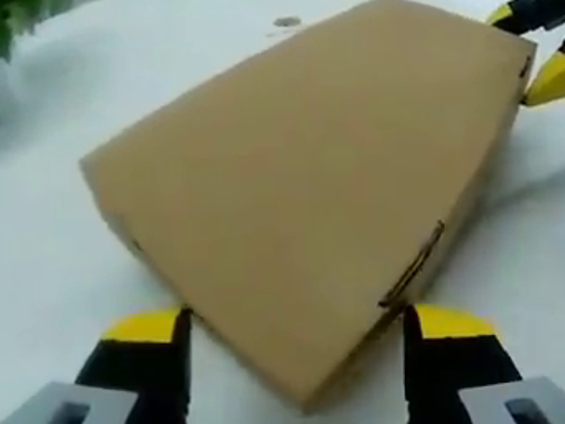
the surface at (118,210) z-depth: 13.2 cm
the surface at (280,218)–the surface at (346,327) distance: 4.4 cm
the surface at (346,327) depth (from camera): 9.6 cm
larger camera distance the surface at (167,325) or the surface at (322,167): the surface at (322,167)
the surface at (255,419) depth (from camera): 16.1 cm
